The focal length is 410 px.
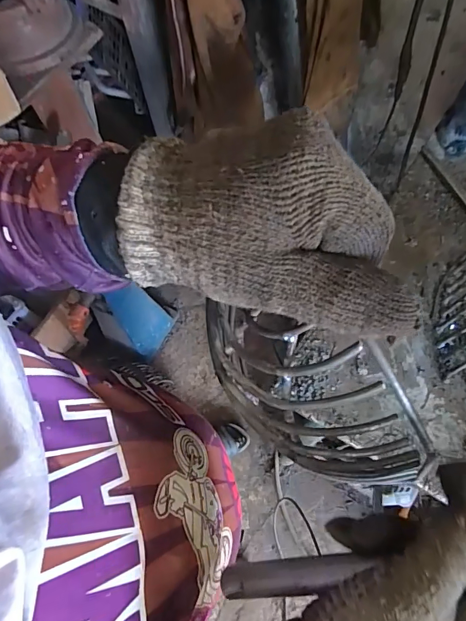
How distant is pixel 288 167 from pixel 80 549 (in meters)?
0.213

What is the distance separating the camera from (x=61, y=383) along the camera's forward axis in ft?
0.824

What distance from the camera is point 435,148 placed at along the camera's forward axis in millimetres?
551

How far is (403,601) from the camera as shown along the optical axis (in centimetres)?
16.0

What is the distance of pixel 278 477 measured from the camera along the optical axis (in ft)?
3.889

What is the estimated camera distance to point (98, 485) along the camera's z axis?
9.26 inches

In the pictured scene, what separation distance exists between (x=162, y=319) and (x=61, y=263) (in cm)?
114.9

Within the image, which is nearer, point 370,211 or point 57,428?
point 370,211

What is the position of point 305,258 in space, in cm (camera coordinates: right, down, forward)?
(3.1, -2.1, 17.5)

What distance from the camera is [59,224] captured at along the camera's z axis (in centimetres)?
23.0

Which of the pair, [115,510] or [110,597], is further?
[115,510]

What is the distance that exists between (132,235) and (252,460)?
3.799 ft

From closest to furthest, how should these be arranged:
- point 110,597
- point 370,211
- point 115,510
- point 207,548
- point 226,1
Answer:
point 370,211 → point 110,597 → point 115,510 → point 207,548 → point 226,1

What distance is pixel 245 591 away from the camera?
25.5 cm

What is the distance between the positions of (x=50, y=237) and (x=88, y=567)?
0.180 meters

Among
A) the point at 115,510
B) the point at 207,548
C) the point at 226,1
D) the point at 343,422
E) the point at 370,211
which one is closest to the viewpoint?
the point at 370,211

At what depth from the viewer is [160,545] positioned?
0.248m

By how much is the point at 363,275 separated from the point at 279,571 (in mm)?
199

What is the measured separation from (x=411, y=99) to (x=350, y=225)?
1143 mm

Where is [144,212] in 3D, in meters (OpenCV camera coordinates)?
(-0.039, -0.043, 0.194)

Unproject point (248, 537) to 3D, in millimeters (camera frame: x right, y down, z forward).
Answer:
(47, 661, 1110)

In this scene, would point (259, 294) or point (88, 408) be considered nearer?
point (259, 294)

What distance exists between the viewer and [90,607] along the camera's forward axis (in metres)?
0.196
